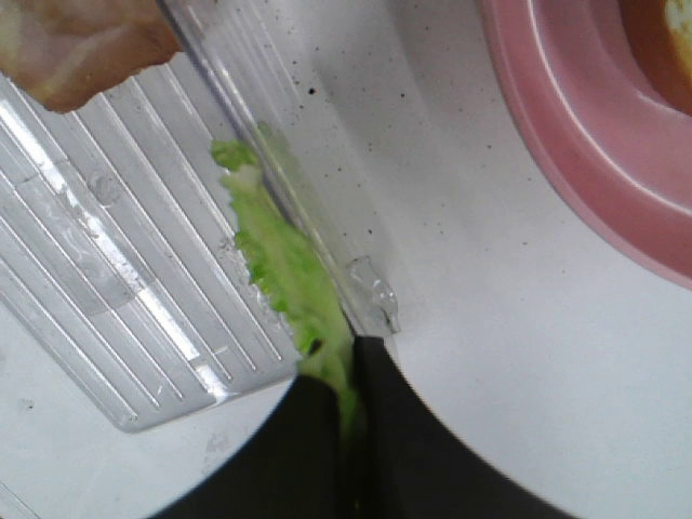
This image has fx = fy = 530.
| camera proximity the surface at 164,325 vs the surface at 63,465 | the surface at 164,325 |
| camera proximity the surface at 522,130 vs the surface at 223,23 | the surface at 522,130 |
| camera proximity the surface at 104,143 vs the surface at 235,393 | the surface at 104,143 |
